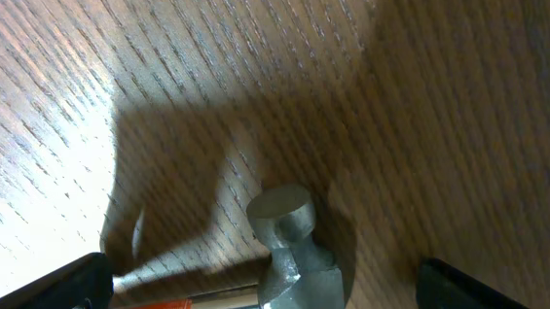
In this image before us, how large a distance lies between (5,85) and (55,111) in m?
0.01

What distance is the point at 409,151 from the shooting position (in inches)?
3.22

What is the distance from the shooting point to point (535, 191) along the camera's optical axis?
0.09 metres

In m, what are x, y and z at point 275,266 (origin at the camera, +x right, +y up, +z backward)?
(0.000, -0.029, -0.082)

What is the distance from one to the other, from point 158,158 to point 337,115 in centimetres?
4.8

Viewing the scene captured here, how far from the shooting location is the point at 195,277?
3.82 inches

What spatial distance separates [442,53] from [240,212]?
0.06 meters

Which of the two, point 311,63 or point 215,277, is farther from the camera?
point 215,277

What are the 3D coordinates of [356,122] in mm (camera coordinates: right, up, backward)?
(20, 8, -79)

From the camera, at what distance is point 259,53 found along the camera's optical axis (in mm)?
74

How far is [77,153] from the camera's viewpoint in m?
0.08

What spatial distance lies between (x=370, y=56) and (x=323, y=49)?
0.01 meters

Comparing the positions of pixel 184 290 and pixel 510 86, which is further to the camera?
pixel 184 290

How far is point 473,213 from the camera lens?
88 millimetres

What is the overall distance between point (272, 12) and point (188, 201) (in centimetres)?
5.3

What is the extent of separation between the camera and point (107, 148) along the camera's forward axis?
0.08 meters

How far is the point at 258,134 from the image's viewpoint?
0.08 m

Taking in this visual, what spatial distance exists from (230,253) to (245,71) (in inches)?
2.09

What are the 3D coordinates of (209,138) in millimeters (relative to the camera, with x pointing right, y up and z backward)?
(-17, 4, -81)

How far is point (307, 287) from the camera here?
8.3 centimetres

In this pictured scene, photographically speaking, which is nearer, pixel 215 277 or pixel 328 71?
pixel 328 71
